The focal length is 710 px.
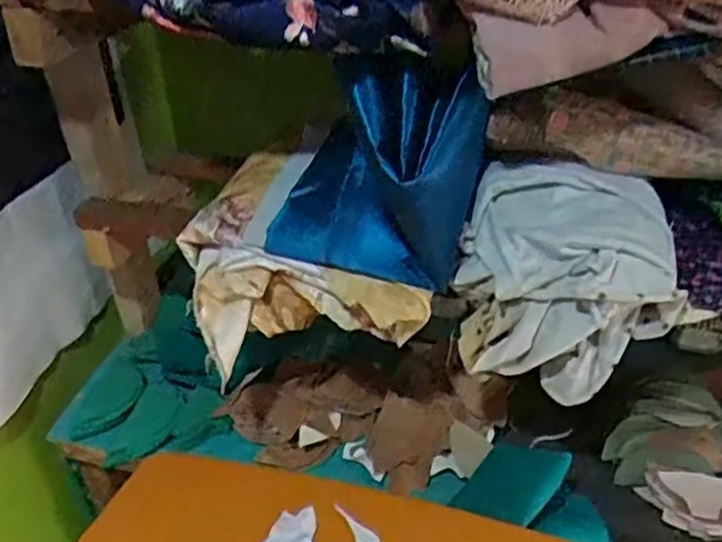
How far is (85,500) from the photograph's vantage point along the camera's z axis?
39.82 inches

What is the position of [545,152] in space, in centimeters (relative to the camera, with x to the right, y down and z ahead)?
(17.6, -11.3, 67.9)

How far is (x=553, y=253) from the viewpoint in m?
0.605

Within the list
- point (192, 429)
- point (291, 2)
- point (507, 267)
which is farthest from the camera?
point (192, 429)

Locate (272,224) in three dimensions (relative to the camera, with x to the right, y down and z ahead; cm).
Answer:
(-8.3, -4.3, 66.7)

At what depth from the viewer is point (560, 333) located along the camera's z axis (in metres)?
0.619

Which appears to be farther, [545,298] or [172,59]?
[172,59]

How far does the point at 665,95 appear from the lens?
0.593 meters

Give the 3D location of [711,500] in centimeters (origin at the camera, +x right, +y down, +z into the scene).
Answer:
(35.3, 23.1, 71.7)

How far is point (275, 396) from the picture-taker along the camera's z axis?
862 millimetres

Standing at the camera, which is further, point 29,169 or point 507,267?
point 29,169

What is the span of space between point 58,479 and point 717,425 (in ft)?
2.780

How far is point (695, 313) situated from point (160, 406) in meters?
0.625

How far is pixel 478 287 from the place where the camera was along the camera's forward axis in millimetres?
648

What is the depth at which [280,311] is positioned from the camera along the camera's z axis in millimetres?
704

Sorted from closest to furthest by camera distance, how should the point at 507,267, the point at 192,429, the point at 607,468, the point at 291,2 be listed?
the point at 291,2, the point at 507,267, the point at 607,468, the point at 192,429

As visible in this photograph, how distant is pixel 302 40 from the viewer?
22.18 inches

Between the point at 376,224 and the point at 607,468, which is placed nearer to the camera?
the point at 376,224

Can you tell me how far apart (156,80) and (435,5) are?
0.589m

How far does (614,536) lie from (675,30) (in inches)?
19.06

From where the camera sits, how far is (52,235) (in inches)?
35.13

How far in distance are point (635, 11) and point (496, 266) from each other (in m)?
0.227

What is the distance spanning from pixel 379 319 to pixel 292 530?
201mm
